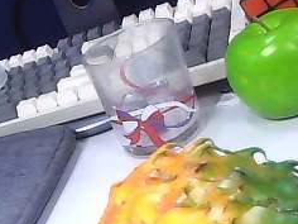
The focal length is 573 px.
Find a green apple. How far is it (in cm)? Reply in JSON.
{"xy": [282, 62], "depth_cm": 40.5}
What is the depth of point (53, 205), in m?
0.47
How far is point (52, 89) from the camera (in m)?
0.58
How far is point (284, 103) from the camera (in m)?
0.42
